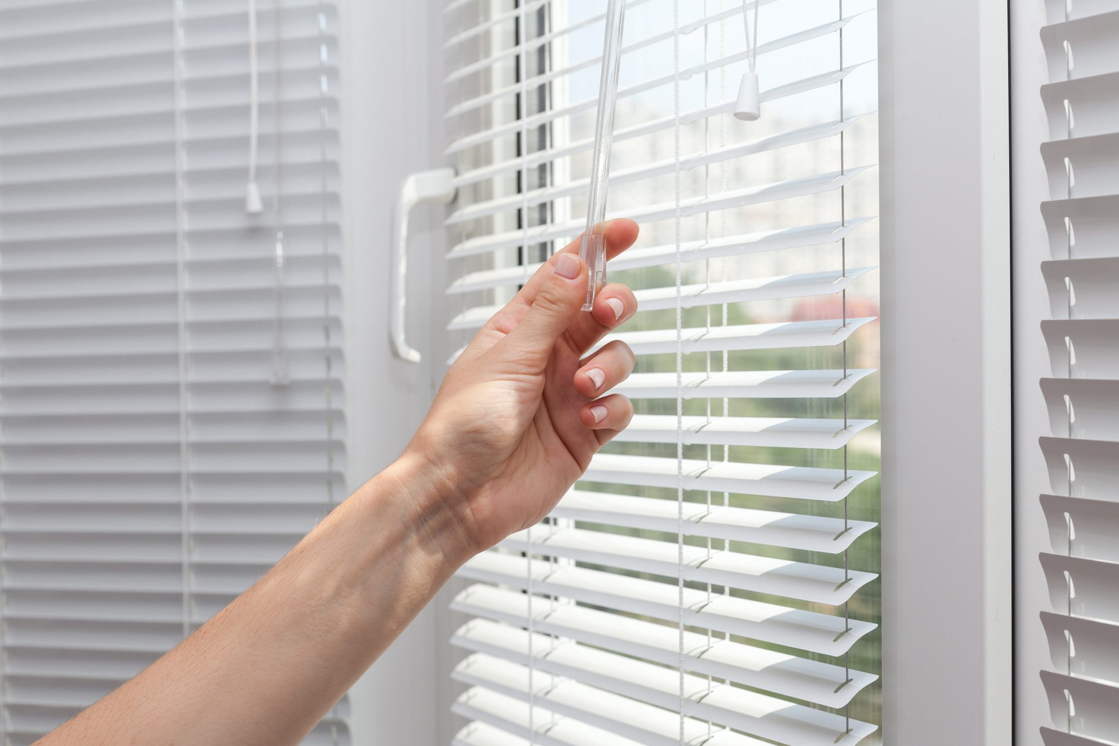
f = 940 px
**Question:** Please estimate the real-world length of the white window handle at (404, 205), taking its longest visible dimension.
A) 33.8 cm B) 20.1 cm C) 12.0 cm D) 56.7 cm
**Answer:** C

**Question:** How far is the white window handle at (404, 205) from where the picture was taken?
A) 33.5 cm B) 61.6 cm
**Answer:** B

